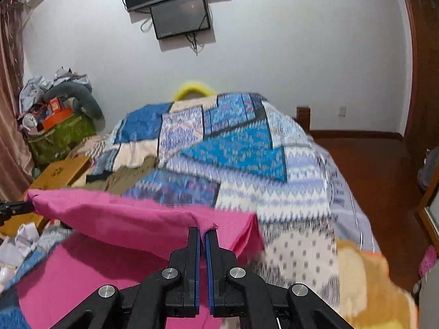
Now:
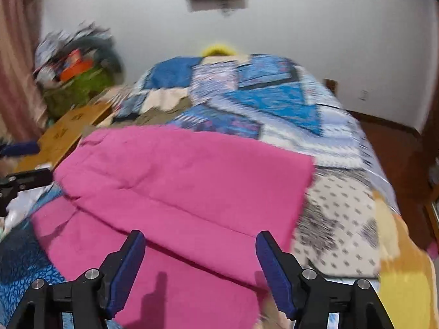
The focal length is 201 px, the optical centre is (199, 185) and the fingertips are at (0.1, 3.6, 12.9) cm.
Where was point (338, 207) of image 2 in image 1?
[298, 266]
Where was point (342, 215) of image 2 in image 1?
[301, 275]
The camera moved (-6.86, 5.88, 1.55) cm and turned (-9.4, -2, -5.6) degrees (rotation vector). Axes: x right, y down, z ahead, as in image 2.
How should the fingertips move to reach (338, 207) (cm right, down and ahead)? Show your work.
Same point in image 1: (298, 266)
Lens distortion: too large to triangulate
Depth by eye: about 25.3 cm
Right of the camera: about 21.4 cm
Down from the camera: about 3.3 cm
Offset = (right, down, depth) - fingertips = (21.4, 3.3, 25.3) - (0.1, 3.6, 12.9) = (21.3, -0.3, 12.4) cm
Between the fingers? no
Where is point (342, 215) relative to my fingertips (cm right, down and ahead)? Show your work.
Same point in image 1: (301, 275)
Lens distortion: too large to triangulate
Depth by eye: about 24.1 cm
Right of the camera: about 21.3 cm
Down from the camera: about 4.4 cm
Offset = (right, down, depth) - fingertips = (21.3, 4.4, 24.1) - (0.1, 3.6, 12.9) = (21.2, 0.8, 11.2) cm
Between the fingers? no
